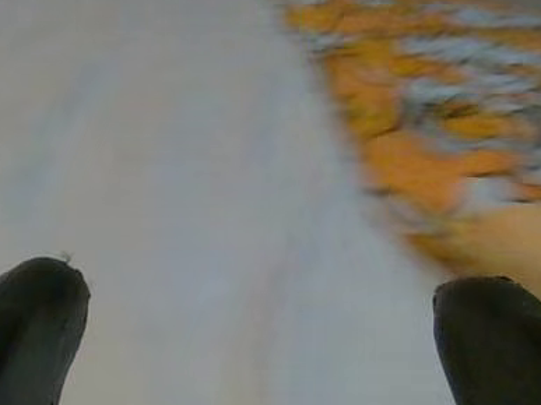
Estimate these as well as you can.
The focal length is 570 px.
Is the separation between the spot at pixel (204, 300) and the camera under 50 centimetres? Yes
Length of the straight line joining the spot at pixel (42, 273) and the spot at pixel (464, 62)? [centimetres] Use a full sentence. The real-world distance between the spot at pixel (42, 273) and the spot at pixel (464, 62) is approximately 79.3 centimetres.
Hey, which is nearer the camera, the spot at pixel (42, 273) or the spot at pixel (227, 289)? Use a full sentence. Between the spot at pixel (42, 273) and the spot at pixel (227, 289), the one closer to the camera is the spot at pixel (42, 273).
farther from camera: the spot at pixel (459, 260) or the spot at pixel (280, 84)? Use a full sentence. Out of the spot at pixel (459, 260) and the spot at pixel (280, 84), the one further from the camera is the spot at pixel (280, 84).
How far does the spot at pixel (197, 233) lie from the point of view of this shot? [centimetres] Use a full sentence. The picture puts the spot at pixel (197, 233) at a depth of 35.5 centimetres.
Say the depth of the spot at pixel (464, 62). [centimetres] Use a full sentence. The spot at pixel (464, 62) has a depth from the camera of 80.2 centimetres.
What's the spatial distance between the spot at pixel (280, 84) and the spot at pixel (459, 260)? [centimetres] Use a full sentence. The 3D distance between the spot at pixel (280, 84) and the spot at pixel (459, 260) comes to 31.7 centimetres.
